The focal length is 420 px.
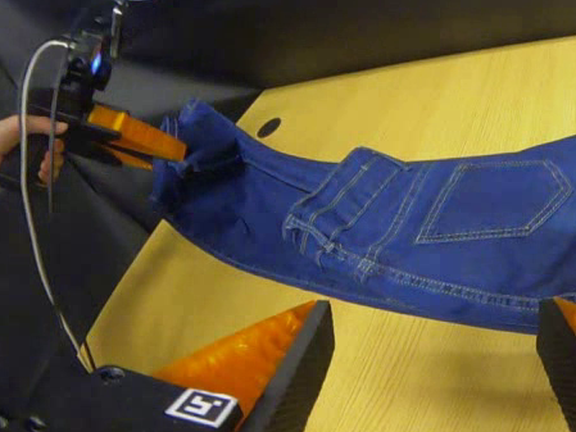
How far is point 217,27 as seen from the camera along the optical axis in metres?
0.664

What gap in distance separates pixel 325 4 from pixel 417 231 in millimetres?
403

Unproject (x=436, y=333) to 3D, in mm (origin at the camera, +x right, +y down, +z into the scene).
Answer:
(118, 120, 327)

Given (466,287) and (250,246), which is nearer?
(466,287)

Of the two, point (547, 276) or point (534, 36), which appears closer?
point (547, 276)

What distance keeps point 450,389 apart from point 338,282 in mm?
173

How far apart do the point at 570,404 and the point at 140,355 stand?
2.133 feet

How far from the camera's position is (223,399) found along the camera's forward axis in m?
0.096

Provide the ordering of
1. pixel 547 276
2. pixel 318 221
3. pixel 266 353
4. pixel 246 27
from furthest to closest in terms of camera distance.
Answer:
pixel 246 27
pixel 318 221
pixel 547 276
pixel 266 353

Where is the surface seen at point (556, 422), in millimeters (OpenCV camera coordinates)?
(169, 187, 221)

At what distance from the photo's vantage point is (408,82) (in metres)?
0.580

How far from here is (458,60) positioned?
532 mm

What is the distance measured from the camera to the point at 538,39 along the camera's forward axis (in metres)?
0.430

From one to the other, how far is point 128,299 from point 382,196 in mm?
567

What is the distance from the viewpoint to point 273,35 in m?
0.638

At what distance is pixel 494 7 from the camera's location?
16.16 inches

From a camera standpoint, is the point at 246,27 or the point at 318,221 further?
the point at 246,27

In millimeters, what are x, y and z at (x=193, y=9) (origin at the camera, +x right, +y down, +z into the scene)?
(-195, -389, 634)

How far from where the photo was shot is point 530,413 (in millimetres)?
238

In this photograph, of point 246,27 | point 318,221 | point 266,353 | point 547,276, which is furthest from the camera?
point 246,27

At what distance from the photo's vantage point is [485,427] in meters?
0.256

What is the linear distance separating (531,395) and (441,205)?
0.214 metres

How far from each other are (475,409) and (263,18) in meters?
0.658
